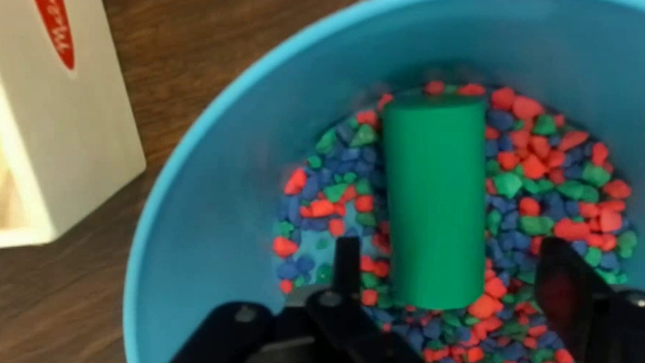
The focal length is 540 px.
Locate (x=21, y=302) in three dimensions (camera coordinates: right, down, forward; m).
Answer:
(-0.114, 0.046, 0.208)

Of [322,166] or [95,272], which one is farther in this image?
[95,272]

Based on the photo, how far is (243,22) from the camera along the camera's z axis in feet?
0.569

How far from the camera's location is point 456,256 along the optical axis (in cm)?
15.4

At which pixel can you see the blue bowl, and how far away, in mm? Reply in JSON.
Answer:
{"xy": [193, 237], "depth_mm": 140}

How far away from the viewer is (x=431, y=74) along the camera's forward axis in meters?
0.159

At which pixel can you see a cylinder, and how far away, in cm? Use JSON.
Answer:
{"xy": [437, 201], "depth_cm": 15.1}

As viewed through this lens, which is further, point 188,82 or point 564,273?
point 188,82

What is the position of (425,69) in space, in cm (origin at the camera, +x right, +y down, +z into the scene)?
(3.0, -3.2, 15.4)

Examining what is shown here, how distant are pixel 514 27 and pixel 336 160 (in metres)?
0.072

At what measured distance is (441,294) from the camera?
157mm

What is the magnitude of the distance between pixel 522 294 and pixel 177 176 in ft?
0.397

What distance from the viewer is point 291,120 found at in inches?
5.73

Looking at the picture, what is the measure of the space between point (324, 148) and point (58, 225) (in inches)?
3.05

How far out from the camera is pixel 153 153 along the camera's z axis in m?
0.187

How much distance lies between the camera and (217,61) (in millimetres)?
177

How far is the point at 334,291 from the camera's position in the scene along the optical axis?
12.6 centimetres

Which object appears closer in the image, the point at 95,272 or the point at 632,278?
the point at 632,278

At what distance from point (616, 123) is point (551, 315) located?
0.194 ft
